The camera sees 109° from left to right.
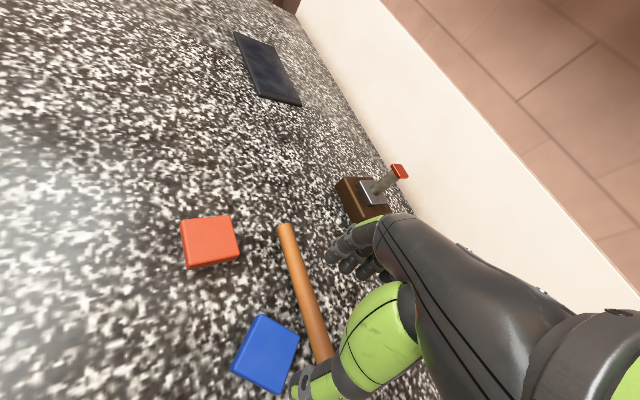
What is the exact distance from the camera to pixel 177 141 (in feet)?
1.024

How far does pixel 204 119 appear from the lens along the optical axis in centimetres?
35.9

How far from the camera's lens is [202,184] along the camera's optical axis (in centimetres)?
29.8

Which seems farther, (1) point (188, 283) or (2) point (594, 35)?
(2) point (594, 35)

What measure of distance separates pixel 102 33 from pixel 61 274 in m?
0.359

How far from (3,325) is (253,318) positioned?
0.177 m

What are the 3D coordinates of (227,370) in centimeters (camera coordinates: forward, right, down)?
(21.3, -8.5, 15.7)

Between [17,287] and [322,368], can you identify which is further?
[17,287]

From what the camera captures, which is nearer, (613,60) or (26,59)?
(26,59)

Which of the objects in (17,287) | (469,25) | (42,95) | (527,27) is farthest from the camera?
(469,25)

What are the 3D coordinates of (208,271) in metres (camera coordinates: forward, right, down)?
(0.248, -0.120, 0.077)

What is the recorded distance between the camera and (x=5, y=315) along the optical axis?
16.3cm

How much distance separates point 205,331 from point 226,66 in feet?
1.539

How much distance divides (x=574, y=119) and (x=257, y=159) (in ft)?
2.857

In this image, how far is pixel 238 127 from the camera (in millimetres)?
390

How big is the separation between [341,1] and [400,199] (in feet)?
2.046

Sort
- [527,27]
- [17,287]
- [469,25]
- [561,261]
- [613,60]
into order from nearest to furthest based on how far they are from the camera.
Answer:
[17,287], [561,261], [613,60], [527,27], [469,25]

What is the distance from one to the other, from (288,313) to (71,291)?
193 millimetres

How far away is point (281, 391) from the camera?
0.212m

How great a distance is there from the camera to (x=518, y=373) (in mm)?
52

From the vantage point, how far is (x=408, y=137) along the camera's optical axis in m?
0.557

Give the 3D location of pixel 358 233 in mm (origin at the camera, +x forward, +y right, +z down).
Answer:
(165, 27, 24)

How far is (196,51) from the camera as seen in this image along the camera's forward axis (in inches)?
17.21
